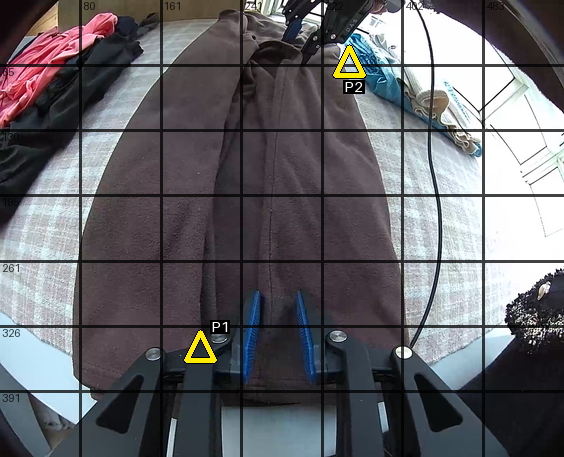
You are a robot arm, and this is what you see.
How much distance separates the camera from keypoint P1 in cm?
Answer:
Around 6.7 cm.
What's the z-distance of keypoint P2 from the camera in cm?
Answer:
Around 27.9 cm.
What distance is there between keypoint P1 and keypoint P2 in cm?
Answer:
Around 44.4 cm.
